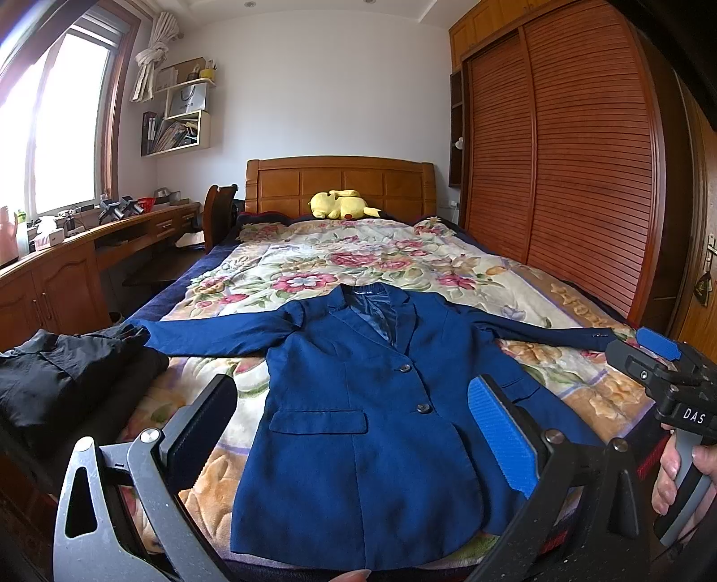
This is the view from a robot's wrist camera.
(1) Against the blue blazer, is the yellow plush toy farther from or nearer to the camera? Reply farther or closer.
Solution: farther
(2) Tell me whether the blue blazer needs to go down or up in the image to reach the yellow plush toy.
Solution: up
